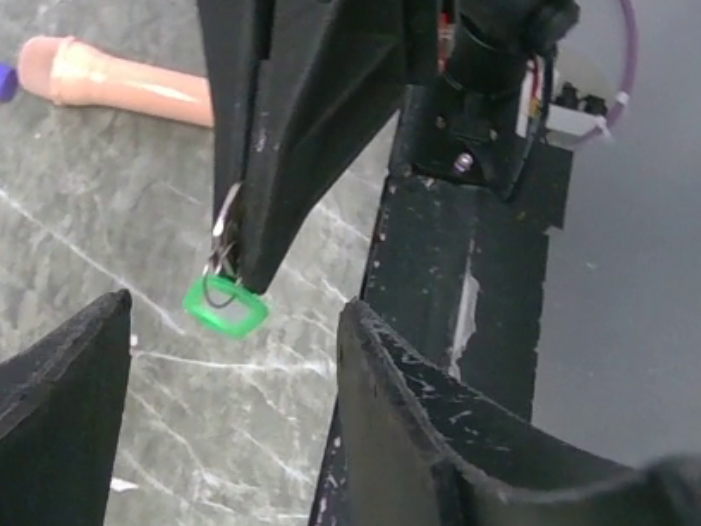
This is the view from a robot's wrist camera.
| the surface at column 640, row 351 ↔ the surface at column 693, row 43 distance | 271 mm |
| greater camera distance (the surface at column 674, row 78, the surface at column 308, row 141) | the surface at column 674, row 78 |
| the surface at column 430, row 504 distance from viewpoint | 69 mm |
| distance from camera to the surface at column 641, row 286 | 527 mm |
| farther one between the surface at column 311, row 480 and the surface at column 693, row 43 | the surface at column 693, row 43 |
